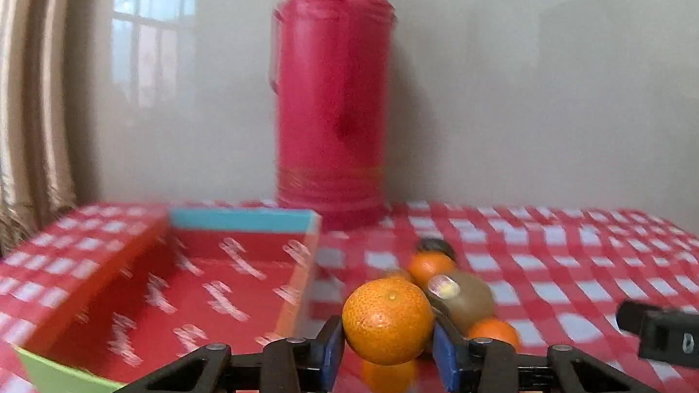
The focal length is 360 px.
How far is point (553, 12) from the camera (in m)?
0.48
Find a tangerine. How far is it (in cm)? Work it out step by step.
Position in the image: (387, 314)
Edge pixels: (376, 280), (400, 363)
Size in the image = sqrt((400 - 376)**2 + (363 - 280)**2) = 86 px
Actual size ~ 3.1 cm
Distance from the camera = focal length * actual size / size in the image = 360 * 3.1 / 86 = 13.0 cm
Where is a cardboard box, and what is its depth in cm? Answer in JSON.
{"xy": [117, 291], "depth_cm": 23.8}
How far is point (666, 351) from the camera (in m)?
0.11
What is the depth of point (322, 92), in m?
0.38
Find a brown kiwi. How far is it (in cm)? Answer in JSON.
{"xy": [466, 297], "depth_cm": 26.1}
